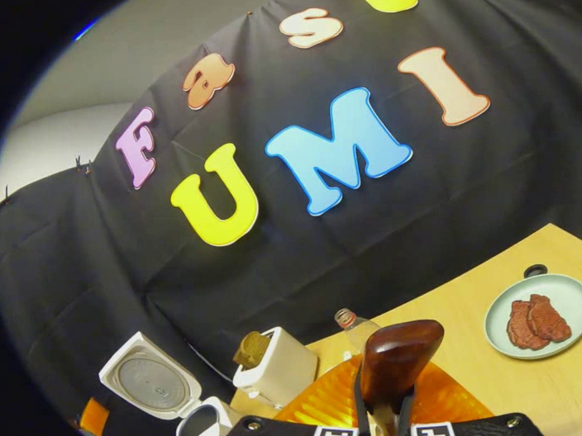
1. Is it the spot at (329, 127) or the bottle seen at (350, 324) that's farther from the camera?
the spot at (329, 127)
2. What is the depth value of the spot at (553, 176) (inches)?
approx. 17.8 in
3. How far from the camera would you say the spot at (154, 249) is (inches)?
approx. 39.3 in
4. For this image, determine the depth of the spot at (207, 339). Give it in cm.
approx. 99.6 cm
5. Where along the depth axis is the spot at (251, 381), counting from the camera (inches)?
approx. 18.7 in
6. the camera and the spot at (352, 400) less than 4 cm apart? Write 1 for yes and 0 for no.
0
